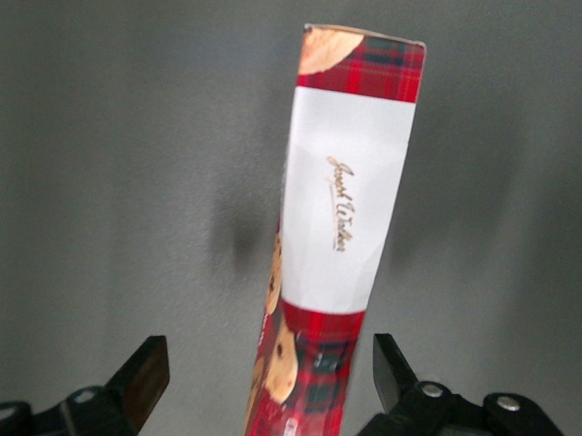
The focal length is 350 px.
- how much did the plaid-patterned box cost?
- i can't tell the price of the box from this photo.
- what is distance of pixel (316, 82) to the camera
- 0.114 m
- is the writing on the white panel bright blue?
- no, it's a gold-brown color.
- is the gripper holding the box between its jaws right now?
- no, the jaws are open and not gripping the box.
